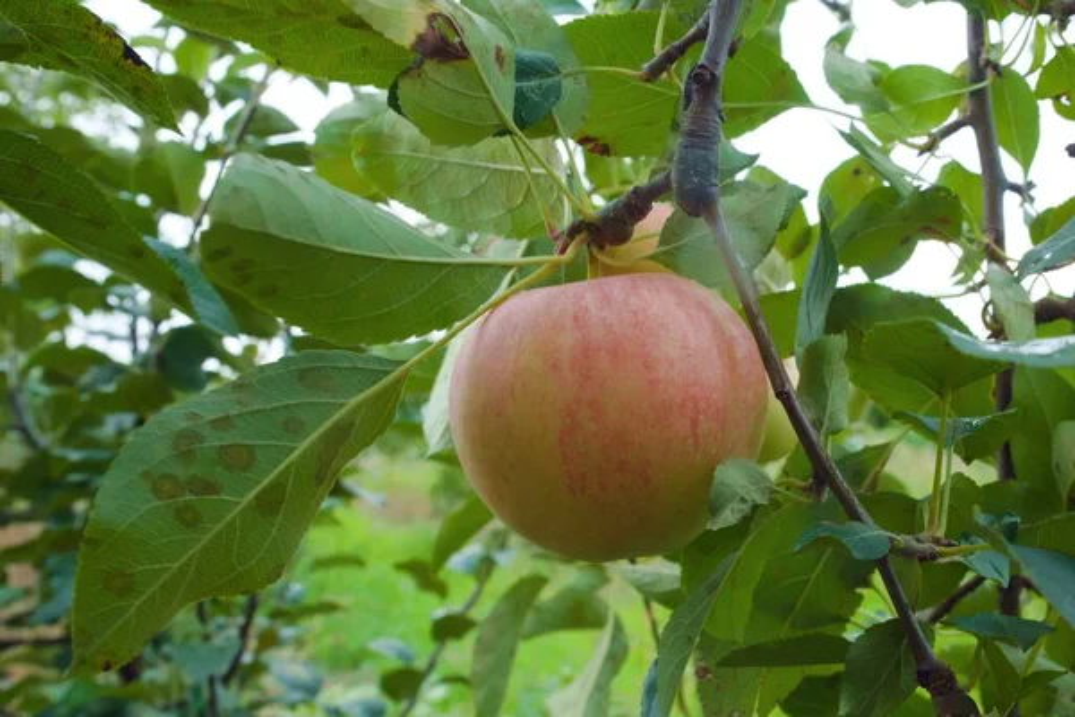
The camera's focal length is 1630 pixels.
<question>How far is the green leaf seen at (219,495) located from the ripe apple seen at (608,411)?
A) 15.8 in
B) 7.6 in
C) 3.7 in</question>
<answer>C) 3.7 in</answer>
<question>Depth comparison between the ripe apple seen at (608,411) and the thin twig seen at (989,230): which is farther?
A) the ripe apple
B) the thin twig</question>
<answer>B) the thin twig</answer>
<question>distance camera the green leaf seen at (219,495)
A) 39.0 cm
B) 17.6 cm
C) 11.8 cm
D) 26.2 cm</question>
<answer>A) 39.0 cm</answer>
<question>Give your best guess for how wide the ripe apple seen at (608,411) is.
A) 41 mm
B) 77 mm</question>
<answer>B) 77 mm</answer>
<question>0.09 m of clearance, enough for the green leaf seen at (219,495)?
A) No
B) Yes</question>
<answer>B) Yes</answer>
